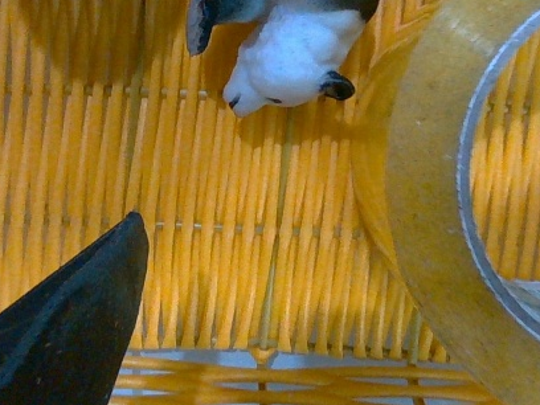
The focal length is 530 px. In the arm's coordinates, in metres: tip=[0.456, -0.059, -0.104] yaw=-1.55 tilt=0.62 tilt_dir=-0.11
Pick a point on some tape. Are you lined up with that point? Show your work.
Tape: at (438, 199)
Going straight down, the gripper lands at: (316, 214)
Offset right in the picture: about 0.017 m
Offset up in the picture: about 0.007 m
Picture right, in the arm's axes = (cos(yaw), sin(yaw)) = (cos(-1.55), sin(-1.55)) = (0.021, -1.000)
Picture up, in the arm's axes = (-sin(yaw), cos(yaw)) = (1.000, 0.021)
Move = offset right * picture right + offset up * picture up = 0.017 * (0.021, -1.000) + 0.007 * (1.000, 0.021) = (0.007, -0.017) m
New position = tip + move = (0.456, -0.059) + (0.007, -0.017) = (0.463, -0.076) m
Distance to move = sqrt(0.007^2 + (-0.017)^2) = 0.018 m
Lined up (within 0.02 m)? 0.018 < 0.02, so yes
